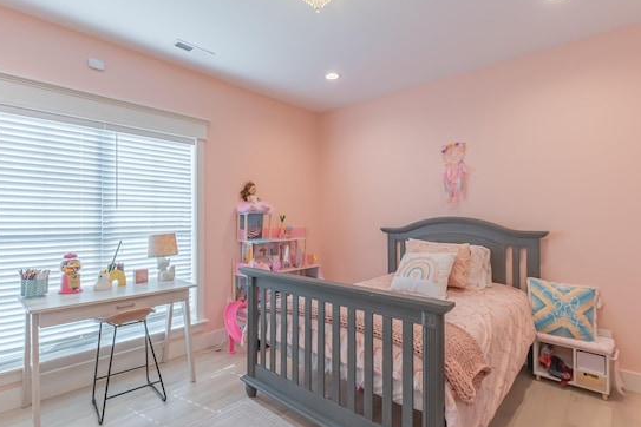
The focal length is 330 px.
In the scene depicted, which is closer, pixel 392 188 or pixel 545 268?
pixel 545 268

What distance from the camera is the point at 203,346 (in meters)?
3.12

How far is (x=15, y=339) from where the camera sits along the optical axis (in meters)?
2.14

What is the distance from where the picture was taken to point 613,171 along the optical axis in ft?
8.39

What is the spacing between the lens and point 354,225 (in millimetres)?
4073

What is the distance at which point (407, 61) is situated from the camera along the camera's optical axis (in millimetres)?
2984

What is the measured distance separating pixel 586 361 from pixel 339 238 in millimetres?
2545

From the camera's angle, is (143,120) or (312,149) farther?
(312,149)

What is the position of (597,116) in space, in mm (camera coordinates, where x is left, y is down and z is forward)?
(-2097, -737, 2618)

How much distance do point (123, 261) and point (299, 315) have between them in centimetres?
162

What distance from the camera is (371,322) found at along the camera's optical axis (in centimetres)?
170

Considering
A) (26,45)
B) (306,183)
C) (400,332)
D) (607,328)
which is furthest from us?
(306,183)

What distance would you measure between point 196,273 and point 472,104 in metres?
3.07

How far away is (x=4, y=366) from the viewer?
2.08 metres

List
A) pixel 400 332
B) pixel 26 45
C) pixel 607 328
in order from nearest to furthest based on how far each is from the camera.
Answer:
pixel 400 332, pixel 26 45, pixel 607 328

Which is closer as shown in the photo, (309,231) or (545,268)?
(545,268)

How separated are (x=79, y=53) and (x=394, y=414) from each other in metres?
3.26

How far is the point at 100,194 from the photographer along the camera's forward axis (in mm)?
2554

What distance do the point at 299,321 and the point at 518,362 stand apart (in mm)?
1501

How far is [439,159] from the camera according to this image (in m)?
3.41

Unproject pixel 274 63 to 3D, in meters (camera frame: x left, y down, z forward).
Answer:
(0.41, -1.33, 2.93)

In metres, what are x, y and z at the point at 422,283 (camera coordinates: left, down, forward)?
(-0.77, 0.54, 2.56)

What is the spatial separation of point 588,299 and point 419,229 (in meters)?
1.41
